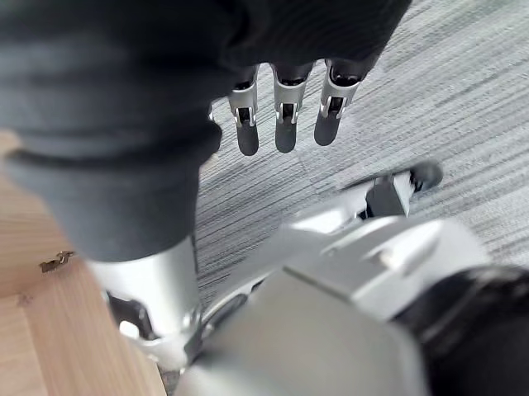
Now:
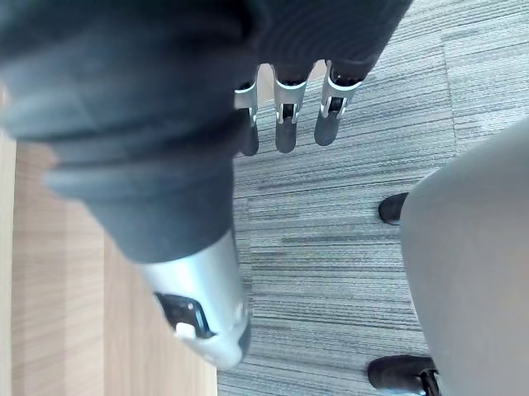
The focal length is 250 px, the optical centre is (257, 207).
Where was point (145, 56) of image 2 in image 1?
on the gripper
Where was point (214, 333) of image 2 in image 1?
on the gripper
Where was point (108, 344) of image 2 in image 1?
out of view
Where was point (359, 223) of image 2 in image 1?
hidden
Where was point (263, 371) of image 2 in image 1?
out of view
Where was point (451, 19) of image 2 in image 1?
hidden
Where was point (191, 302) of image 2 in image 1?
on the gripper
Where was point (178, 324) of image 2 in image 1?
on the gripper
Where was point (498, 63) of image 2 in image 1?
hidden
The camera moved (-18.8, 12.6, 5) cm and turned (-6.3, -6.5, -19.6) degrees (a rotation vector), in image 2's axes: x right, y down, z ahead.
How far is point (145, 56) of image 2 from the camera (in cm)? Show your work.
Same point in image 1: it moves with the camera, so can't triangulate
Estimated depth ≈ 4.6 cm
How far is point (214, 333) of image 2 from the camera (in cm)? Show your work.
Same point in image 1: it moves with the camera, so can't triangulate
Estimated depth ≈ 8.0 cm
